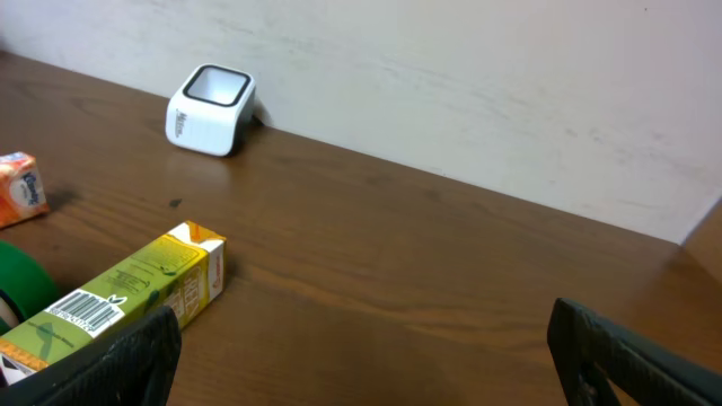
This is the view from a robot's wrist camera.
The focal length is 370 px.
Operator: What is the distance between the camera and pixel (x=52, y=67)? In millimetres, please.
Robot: about 598 millimetres
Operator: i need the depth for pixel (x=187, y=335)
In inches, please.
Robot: about 10.3 inches
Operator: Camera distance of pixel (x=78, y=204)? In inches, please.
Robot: about 13.6 inches
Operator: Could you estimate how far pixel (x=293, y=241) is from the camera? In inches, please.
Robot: about 15.0 inches
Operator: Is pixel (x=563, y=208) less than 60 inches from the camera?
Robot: yep
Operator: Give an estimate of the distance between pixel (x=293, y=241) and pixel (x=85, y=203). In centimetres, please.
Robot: about 20.3 centimetres
